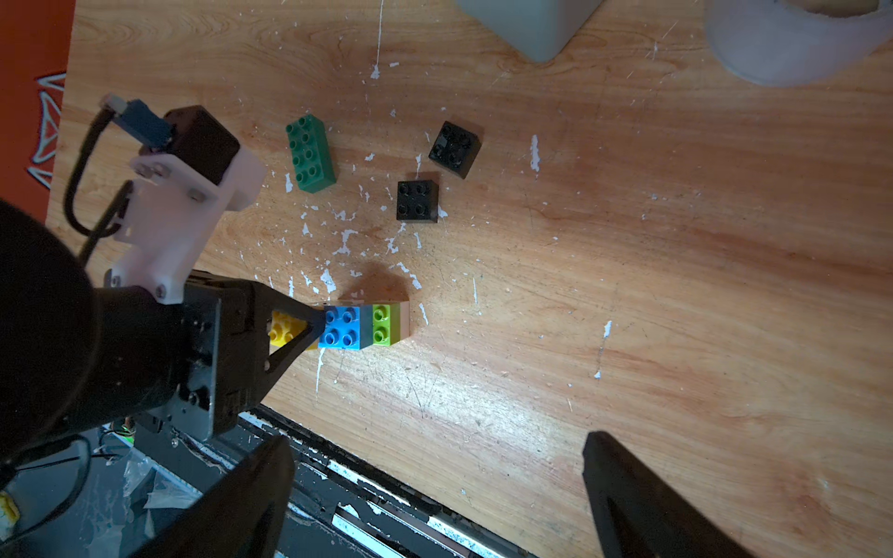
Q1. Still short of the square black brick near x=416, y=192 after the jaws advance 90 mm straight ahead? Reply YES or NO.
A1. YES.

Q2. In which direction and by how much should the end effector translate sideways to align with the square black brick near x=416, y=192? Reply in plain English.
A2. Centering the tool tip on the square black brick near x=416, y=192 calls for a sideways translation of 0.02 m left.

